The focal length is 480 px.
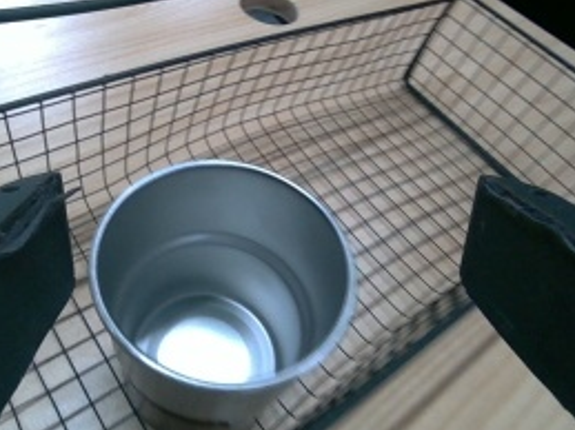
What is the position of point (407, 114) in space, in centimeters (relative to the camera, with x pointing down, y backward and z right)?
(-7.2, -35.2, 8.4)

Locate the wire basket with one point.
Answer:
(434, 149)

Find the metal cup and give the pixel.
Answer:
(223, 282)

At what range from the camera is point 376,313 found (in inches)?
9.74

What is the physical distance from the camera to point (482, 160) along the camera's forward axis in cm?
34.2

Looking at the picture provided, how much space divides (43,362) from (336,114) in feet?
0.772

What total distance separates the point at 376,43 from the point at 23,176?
0.289m

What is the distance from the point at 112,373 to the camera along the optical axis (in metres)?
0.194

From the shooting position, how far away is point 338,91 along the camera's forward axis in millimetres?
348

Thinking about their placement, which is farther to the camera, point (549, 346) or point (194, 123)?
point (194, 123)

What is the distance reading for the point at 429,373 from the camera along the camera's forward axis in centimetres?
23.6

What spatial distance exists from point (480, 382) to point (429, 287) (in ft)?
0.169

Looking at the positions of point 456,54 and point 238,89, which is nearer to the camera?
point 238,89

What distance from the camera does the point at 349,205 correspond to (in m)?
0.284

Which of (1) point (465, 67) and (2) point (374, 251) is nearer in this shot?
(2) point (374, 251)

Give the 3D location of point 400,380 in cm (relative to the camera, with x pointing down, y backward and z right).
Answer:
(7.6, -23.0, 5.1)

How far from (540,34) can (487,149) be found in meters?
0.222

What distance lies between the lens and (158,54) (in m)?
0.327

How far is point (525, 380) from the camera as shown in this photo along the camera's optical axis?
9.80 inches
